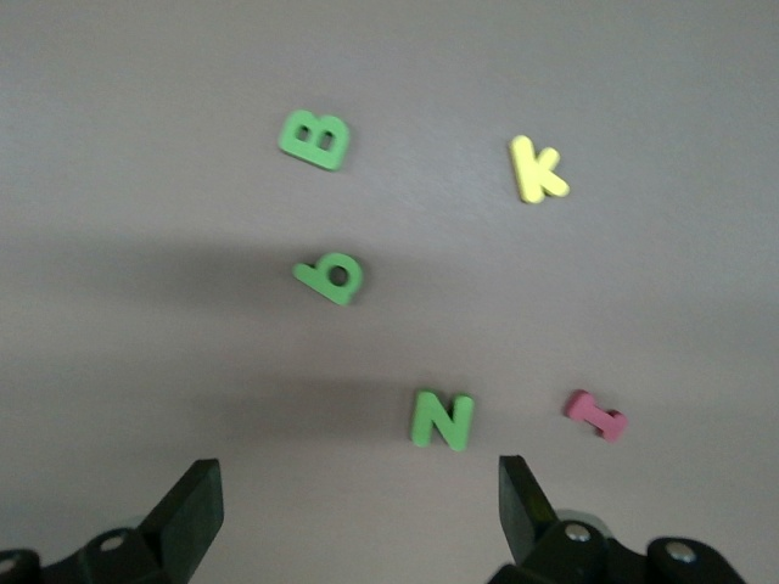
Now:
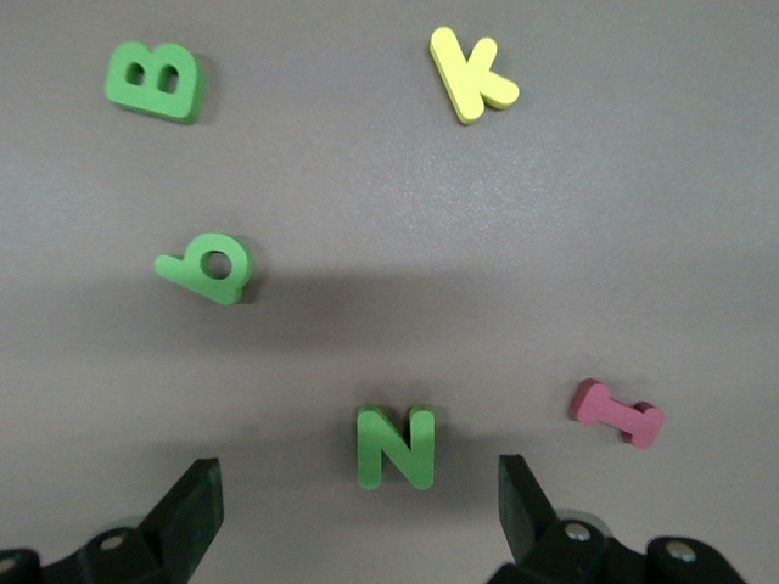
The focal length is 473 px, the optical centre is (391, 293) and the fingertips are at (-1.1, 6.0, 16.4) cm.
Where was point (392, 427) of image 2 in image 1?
[441, 405]
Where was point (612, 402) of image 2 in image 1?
[594, 407]
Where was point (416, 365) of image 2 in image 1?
[463, 364]
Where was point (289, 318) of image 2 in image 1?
[380, 319]
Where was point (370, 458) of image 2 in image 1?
[423, 424]
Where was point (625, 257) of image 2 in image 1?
[621, 307]
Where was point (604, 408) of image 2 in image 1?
[588, 410]
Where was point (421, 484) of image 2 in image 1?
[457, 448]
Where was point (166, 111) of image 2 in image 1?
[319, 162]
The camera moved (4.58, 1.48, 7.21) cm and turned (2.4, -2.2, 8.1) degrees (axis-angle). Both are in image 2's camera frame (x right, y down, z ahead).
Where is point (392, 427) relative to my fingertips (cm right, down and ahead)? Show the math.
Match in image 1: (441, 405)
Lens distortion: small
Corrected for the turn = (441, 405) rotated by (-2.4, 2.2, -8.1) degrees = (477, 417)
Shift in x = 477 - 392 = 85 px
Pixels from centre = 477 - 391 = 86 px
Depth = (focal length * move right - pixels from centre * move ahead) / shift = (473 * 4.58 - 86 * 7.21) / 85 = (2166.34 - 620.06) / 85 = 1546.28 / 85 = 18.2 cm
Right of the camera = (x - centre x) * depth / focal length = (392 - 391) * 18.2 / 473 = 0.0 cm
Down from the camera = (y - centre y) * depth / focal length = (427 - 293) * 18.2 / 473 = 5.2 cm
From the fingertips = (right, down, depth) - fingertips = (0.0, 5.2, 18.2) - (-1.1, 6.0, 16.4) = (1.1, -0.8, 1.8) cm
Between the fingers? no
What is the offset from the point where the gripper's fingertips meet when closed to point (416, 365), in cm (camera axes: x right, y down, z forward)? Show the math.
Match in image 1: (463, 364)
Lens distortion: small
Corrected for the turn = (463, 364) rotated by (-2.4, 2.2, -8.1) degrees = (493, 373)
Shift in x = 493 - 416 = 77 px
Pixels from centre = 493 - 391 = 102 px
Depth = (focal length * move right - pixels from centre * move ahead) / shift = (473 * 4.58 - 102 * 7.21) / 77 = (2166.34 - 735.42) / 77 = 1430.92 / 77 = 18.6 cm
Right of the camera = (x - centre x) * depth / focal length = (416 - 391) * 18.6 / 473 = 1.0 cm
Down from the camera = (y - centre y) * depth / focal length = (365 - 293) * 18.6 / 473 = 2.8 cm
From the fingertips = (right, down, depth) - fingertips = (1.0, 2.8, 18.6) - (-1.1, 6.0, 16.4) = (2.1, -3.2, 2.2) cm
Between the fingers? no
